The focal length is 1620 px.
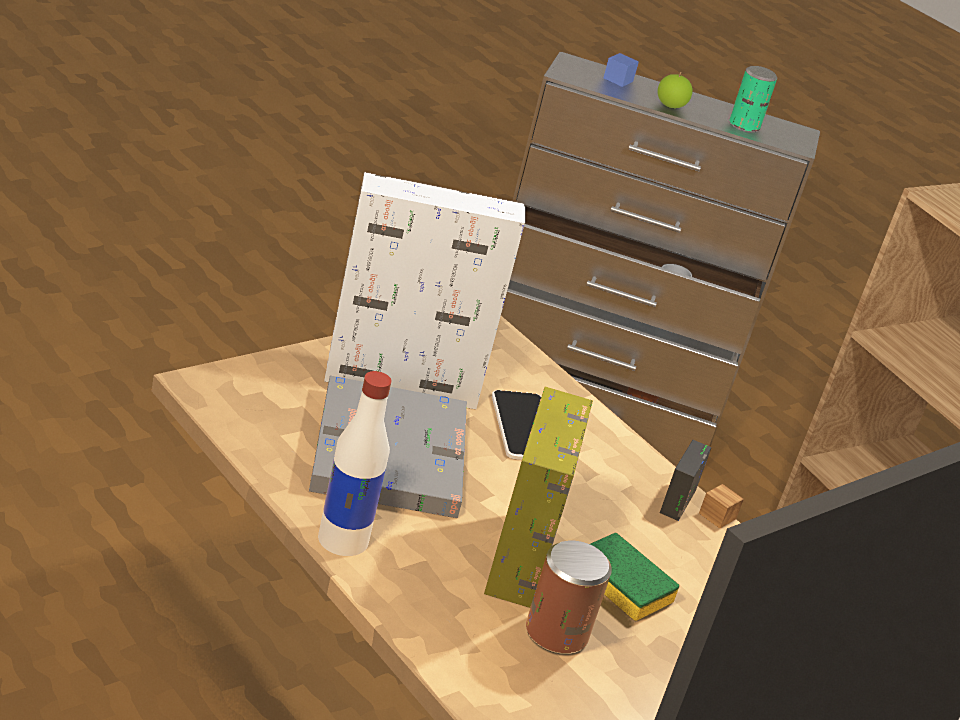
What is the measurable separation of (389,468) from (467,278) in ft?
0.88

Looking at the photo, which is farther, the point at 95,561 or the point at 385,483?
the point at 95,561

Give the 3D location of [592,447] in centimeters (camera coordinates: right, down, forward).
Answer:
(15.1, 11.7, 216.4)

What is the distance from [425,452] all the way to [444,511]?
9.4 cm

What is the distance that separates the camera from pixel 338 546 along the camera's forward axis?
1.87 metres

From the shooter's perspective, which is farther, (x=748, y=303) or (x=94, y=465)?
(x=748, y=303)

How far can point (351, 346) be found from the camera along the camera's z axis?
2127mm

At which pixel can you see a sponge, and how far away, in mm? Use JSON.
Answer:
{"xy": [635, 579], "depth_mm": 1907}

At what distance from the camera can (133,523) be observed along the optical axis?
302.6 centimetres

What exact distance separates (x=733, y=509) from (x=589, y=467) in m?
0.20

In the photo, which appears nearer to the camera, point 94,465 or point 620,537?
point 620,537

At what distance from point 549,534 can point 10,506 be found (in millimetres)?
1519

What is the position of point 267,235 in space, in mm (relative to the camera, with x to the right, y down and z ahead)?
(-529, -310, 4023)

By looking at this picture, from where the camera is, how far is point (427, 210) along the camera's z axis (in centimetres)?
201.7

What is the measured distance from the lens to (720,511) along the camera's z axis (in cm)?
206.4

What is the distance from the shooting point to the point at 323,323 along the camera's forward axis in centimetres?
374.1

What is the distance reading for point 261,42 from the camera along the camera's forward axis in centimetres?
500.3

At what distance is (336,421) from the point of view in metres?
2.04

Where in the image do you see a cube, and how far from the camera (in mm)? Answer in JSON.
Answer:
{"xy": [721, 506], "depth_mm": 2060}
